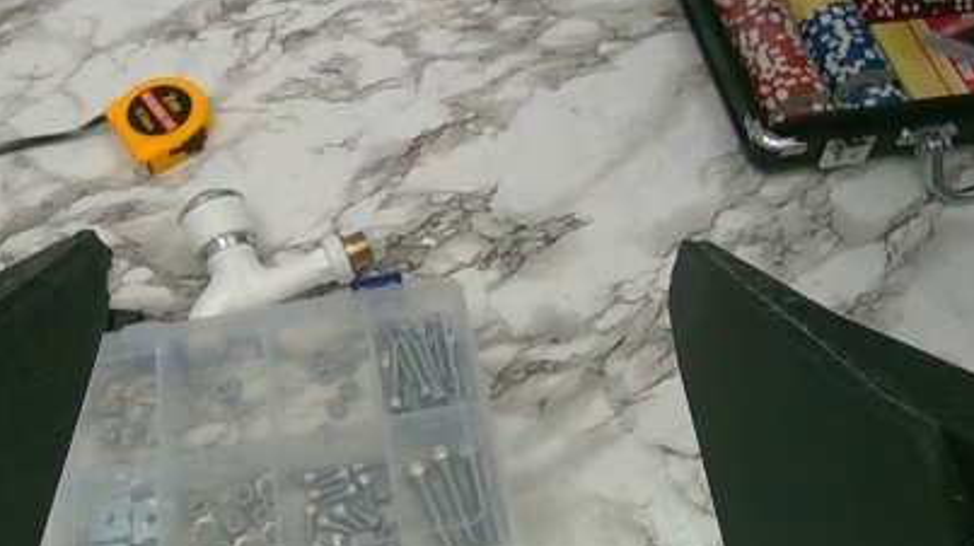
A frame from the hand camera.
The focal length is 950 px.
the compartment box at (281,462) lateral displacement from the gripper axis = Left 63 millimeters.
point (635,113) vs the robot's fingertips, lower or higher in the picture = Higher.
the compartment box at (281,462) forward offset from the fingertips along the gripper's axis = 93 millimeters.
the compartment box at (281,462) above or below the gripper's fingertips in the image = Below.
